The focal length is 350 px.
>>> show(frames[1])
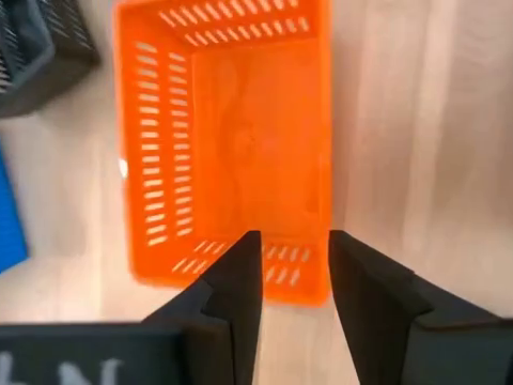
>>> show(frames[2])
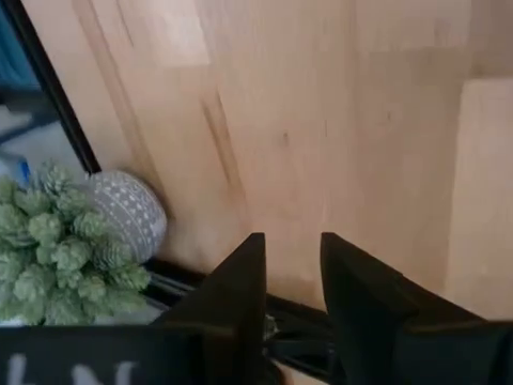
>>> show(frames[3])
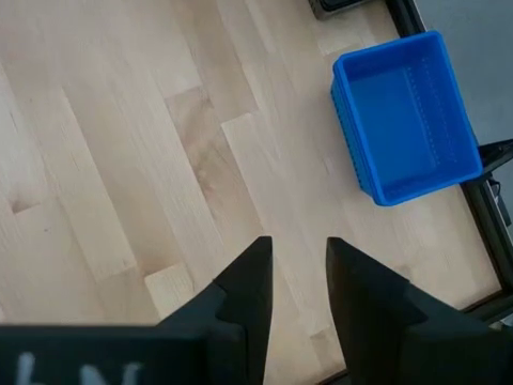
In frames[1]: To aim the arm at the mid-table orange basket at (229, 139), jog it 0.033 meters to the left and 0.011 meters up.
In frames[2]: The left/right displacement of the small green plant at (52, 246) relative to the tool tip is 0.163 meters to the left.
